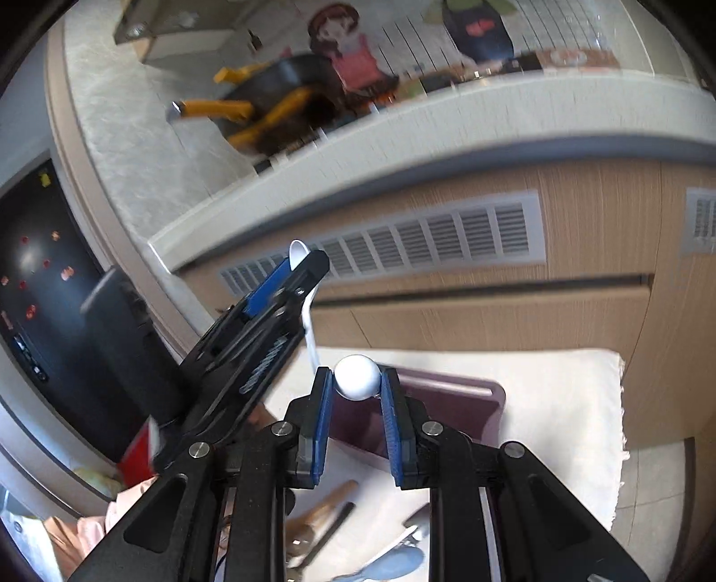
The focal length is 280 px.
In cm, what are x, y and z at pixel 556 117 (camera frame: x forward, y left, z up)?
(13.2, -15.4, 14.3)

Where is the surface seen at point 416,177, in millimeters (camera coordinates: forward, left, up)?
(249, -60, 125)

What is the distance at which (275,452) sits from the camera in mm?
66

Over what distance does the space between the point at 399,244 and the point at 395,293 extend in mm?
80

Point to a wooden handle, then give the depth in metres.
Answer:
(327, 506), 0.268 metres

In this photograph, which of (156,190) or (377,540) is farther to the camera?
(156,190)

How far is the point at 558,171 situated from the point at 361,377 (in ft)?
0.80

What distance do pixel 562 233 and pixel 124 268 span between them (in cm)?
82.9

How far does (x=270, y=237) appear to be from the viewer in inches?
15.61

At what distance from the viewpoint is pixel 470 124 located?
17.3 cm

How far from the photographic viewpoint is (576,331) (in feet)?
0.87

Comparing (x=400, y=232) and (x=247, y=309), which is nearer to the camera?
(x=247, y=309)

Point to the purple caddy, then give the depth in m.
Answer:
(448, 403), 0.229 m

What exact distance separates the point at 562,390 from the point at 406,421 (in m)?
0.29

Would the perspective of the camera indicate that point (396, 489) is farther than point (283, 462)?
Yes

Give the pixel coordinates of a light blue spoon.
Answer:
[394, 564]

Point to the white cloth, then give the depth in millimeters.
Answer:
(560, 403), 238 millimeters

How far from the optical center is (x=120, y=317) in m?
0.10

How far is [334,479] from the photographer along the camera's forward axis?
0.983 ft

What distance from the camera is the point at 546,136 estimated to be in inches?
5.87

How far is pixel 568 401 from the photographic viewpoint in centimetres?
23.2
